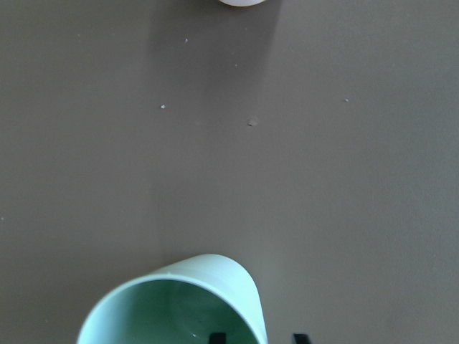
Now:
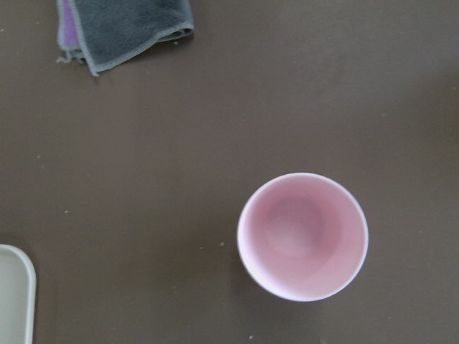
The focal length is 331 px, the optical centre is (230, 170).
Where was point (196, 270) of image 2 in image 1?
[105, 14]
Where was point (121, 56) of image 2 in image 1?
out of view
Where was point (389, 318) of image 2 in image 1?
[341, 100]
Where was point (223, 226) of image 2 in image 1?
out of view
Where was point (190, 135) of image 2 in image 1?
out of view
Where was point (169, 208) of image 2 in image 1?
out of view
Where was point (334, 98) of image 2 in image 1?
out of view
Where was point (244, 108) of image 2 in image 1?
out of view
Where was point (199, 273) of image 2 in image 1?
[107, 18]
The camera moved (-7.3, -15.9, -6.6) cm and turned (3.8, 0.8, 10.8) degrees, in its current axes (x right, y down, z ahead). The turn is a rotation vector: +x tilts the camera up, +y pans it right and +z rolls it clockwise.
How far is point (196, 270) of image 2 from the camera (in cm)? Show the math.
Same point in image 1: (105, 14)
Lens distortion: small
Without the rotation = (105, 14) rotated by (-3.8, -0.8, -10.8) degrees = (79, 65)
Disparity in y = 65 - 270 = -205 px
Pixels from centre = 65 - 170 = -105 px
Depth = (focal length * move down - pixels from centre * move ahead) / disparity = (331 * (-15.9) - (-105) * (-6.6)) / (-205) = (-5262.9 - 693) / (-205) = -5955.9 / (-205) = 29.1 cm
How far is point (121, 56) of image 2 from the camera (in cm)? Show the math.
Same point in image 1: out of view, so can't triangulate
Depth by eye ≈ 30.9 cm
